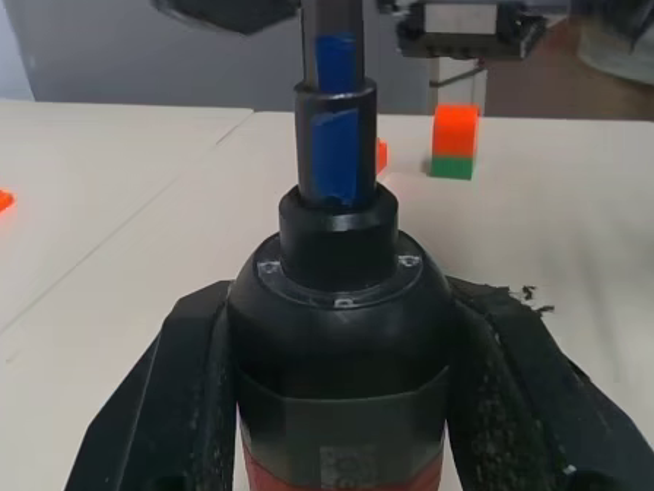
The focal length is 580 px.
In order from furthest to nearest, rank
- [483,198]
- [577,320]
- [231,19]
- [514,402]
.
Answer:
[483,198] → [577,320] → [231,19] → [514,402]

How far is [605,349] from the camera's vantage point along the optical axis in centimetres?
28.7

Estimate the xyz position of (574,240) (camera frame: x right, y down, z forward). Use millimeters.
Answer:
(154, -3, 371)

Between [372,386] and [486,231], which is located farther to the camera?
[486,231]

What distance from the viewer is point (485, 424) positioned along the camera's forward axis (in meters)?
0.075

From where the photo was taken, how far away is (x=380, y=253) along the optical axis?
7.5 cm

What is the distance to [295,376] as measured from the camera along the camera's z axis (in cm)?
7.4

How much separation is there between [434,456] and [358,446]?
0.59 inches

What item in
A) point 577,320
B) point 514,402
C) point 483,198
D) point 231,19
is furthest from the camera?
point 483,198

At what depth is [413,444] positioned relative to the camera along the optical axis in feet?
0.265

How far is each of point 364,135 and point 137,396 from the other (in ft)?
0.136

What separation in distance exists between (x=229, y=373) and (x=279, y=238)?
0.067ft

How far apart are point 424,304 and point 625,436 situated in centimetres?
2.6

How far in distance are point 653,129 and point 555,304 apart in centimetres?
29.5

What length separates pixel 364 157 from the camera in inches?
2.81

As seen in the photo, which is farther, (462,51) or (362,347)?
(462,51)

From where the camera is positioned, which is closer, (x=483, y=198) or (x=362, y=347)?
(x=362, y=347)

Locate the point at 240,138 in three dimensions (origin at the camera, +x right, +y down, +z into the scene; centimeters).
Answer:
(-8.6, -10.6, 56.6)

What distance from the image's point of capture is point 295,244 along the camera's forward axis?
7.5 centimetres

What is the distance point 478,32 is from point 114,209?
36.6 cm

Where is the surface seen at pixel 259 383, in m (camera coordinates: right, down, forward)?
(-0.009, 0.019, 0.078)

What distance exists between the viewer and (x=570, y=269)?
345 mm

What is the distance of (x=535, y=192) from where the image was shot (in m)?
0.426
